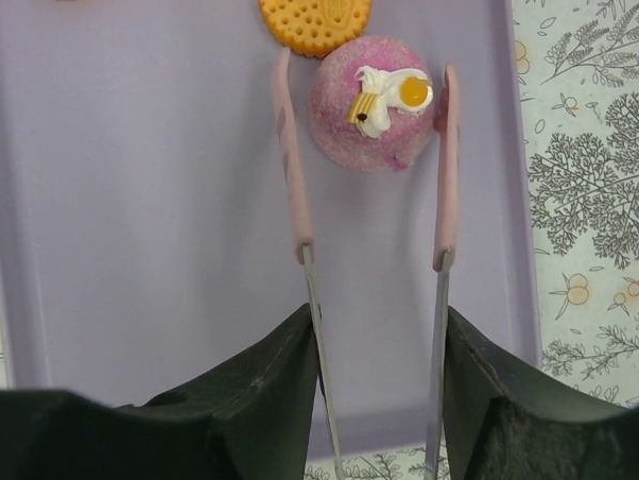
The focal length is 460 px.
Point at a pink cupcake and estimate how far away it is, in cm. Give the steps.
Location: (370, 98)
Edge pixels: (371, 36), (371, 171)
Size in pixels = 171 − 36 = 135 px
Real size ≈ 5.2 cm
Depth = focal length × real size ÷ size in pixels = 460 × 5.2 ÷ 135 = 17.7 cm
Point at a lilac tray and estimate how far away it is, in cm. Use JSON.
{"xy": [152, 273], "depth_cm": 19.6}
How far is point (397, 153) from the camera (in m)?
0.185
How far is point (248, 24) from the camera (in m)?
0.198
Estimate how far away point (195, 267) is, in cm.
19.8
